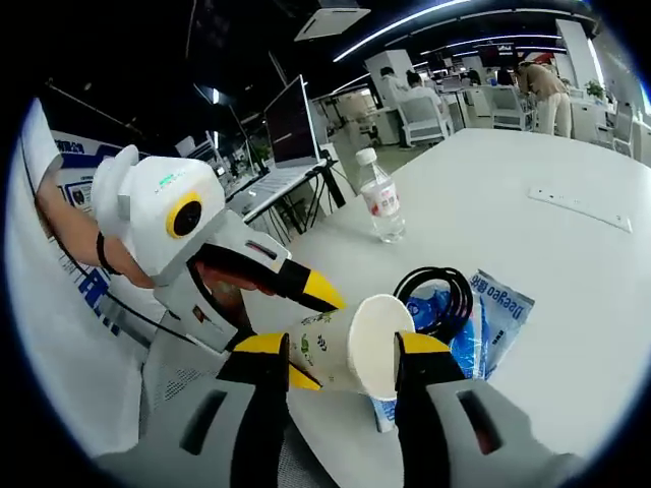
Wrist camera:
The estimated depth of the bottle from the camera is 337 millimetres.
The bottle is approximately 54 millimetres in width.
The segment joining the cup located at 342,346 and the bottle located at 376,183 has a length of 285 millimetres.
